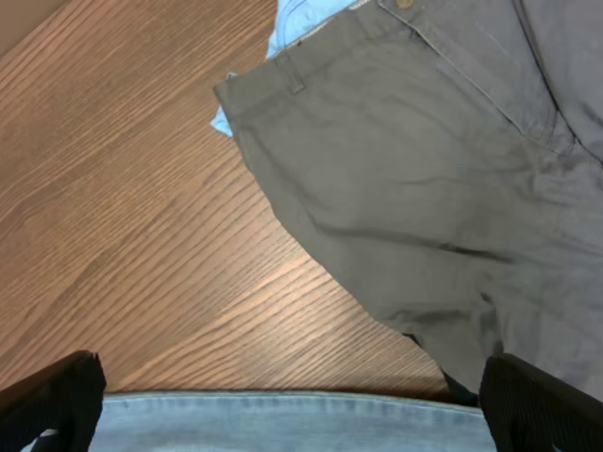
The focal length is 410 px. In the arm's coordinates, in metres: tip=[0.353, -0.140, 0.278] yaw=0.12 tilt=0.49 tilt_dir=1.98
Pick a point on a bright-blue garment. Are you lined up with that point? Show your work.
Bright-blue garment: pixel (293, 18)
Where the gripper would land: (337, 278)
Gap right in the image ≈ -0.042 m
Gap up in the image ≈ 0.239 m
Image right, in the arm's axes = (cos(yaw), sin(yaw)) = (cos(0.12), sin(0.12)) = (0.993, 0.120)
Image up, in the arm's axes = (-sin(yaw), cos(yaw)) = (-0.120, 0.993)
Move = gap right * image right + gap up * image up = -0.042 * (0.993, 0.120) + 0.239 * (-0.120, 0.993) = (-0.070, 0.232) m
New position = tip + move = (0.353, -0.140) + (-0.070, 0.232) = (0.283, 0.092) m
Length of the move = sqrt((-0.070)^2 + 0.232^2) = 0.242 m
Lined up (within 0.02 m)? 0.242 >= 0.02, so no
